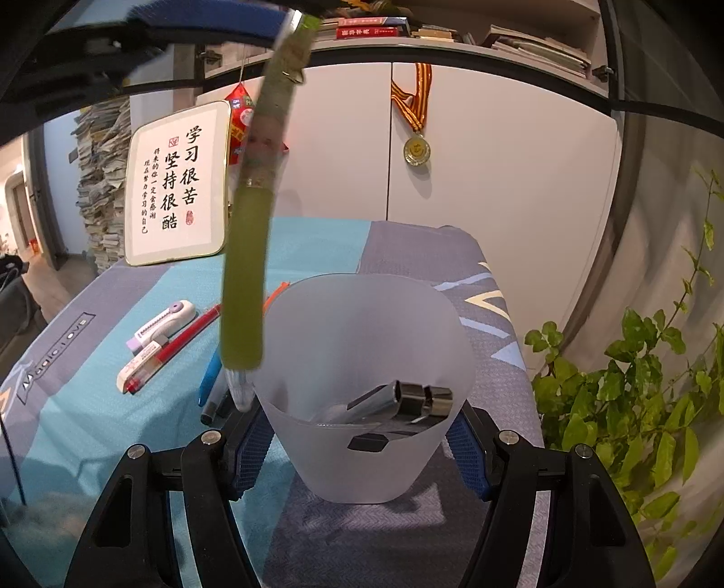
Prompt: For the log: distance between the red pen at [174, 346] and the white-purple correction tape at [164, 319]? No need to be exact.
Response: 0.03 m

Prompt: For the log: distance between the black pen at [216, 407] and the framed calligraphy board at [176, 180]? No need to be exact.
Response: 0.34 m

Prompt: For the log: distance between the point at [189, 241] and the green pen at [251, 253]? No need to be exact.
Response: 0.35 m

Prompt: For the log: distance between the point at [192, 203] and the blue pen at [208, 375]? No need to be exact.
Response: 0.27 m

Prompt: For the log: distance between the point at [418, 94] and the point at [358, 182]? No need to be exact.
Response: 0.23 m

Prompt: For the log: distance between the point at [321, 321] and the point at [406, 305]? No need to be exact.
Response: 0.04 m

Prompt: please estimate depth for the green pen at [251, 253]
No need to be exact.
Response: 0.06 m

